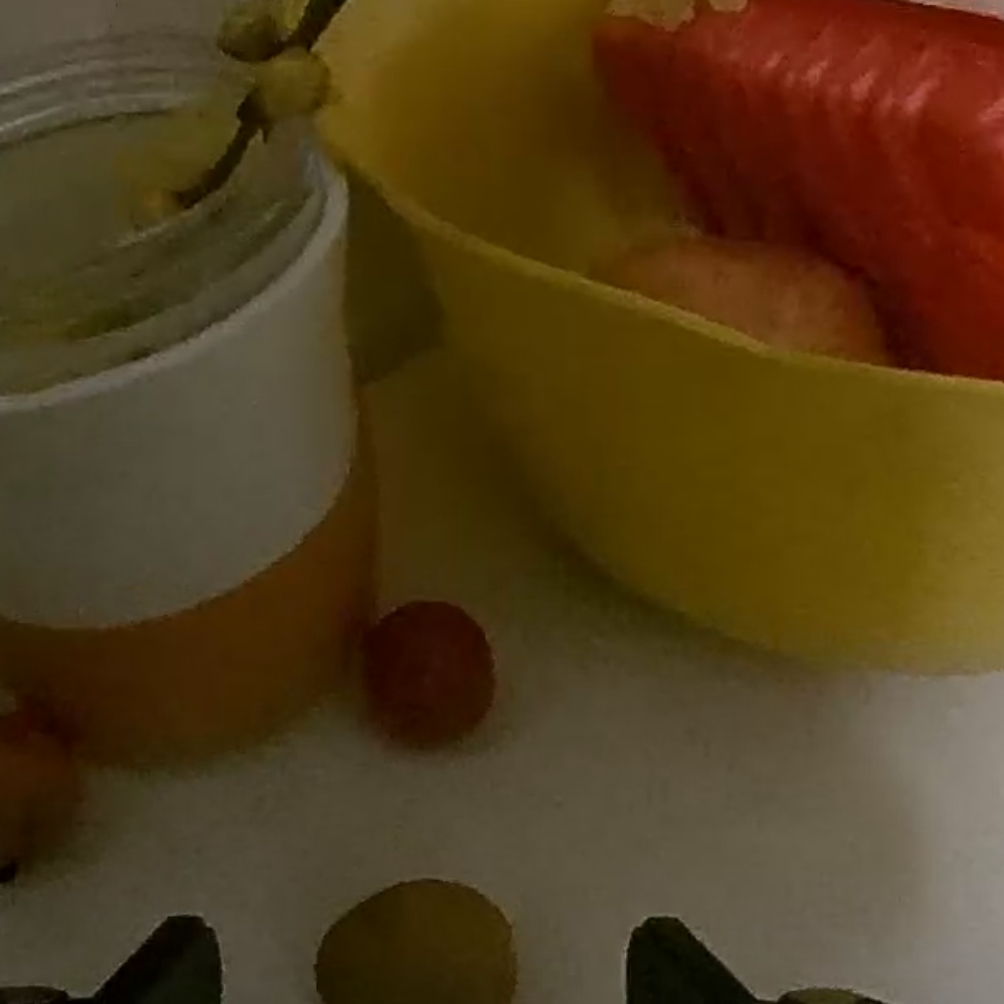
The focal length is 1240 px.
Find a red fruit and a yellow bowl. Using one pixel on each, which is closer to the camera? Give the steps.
Red fruit: at (428, 671), depth ≈ 21.4 cm
Yellow bowl: at (888, 502), depth ≈ 15.8 cm
Comparison: 15.8 < 21.4
Closer: yellow bowl
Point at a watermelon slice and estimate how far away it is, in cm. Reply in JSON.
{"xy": [905, 204], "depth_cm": 16.3}
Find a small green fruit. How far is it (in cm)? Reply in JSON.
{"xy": [416, 970], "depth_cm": 17.5}
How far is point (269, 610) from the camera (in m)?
0.20
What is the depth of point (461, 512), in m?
0.26
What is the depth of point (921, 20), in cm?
15.0
